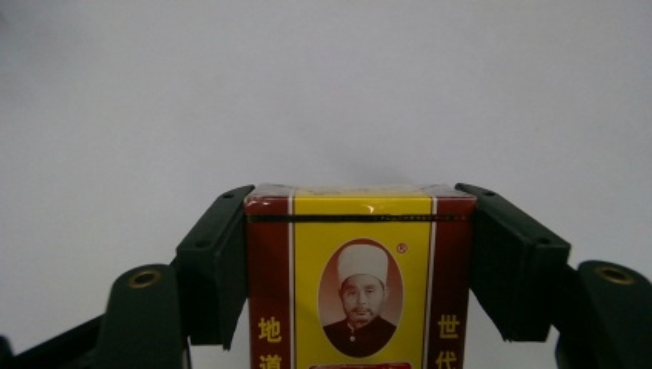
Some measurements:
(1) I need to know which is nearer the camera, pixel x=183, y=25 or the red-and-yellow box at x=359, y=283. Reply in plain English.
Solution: The nearer one is the red-and-yellow box at x=359, y=283.
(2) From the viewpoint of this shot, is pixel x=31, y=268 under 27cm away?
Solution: yes
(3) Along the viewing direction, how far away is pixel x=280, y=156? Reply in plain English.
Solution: Estimated at 18.2cm.
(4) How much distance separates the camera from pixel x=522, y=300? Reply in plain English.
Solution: Its depth is about 6.8cm.
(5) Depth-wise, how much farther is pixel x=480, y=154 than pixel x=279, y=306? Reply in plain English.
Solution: I'd say 10.4cm.
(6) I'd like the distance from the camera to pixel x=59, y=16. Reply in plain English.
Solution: The camera is 22.4cm from pixel x=59, y=16.
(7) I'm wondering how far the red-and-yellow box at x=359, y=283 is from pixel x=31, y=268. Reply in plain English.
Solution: That's roughly 16.7cm.
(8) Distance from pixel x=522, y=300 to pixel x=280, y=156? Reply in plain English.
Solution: Estimated: 13.7cm.
